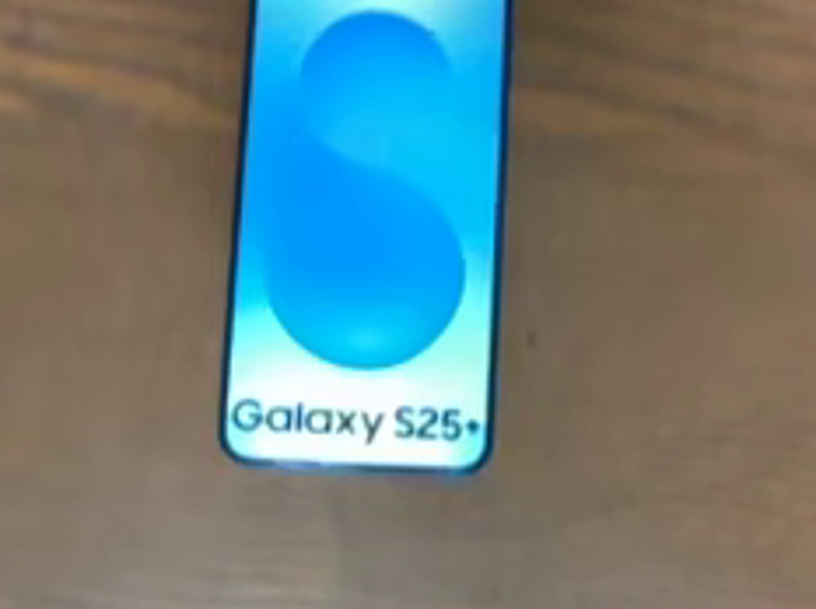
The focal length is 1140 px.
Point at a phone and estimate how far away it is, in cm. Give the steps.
Pixel: (372, 148)
Endpoints: (239, 189), (502, 201)
Apparent size = √((502 − 239)² + (201 − 189)²) = 263 px
True size ≈ 7.4 cm
Distance from the camera = focal length × true size ÷ apparent size = 1140 × 7.4 ÷ 263 = 32.1 cm
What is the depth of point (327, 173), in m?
0.320
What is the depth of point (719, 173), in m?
0.336
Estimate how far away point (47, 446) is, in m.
0.316
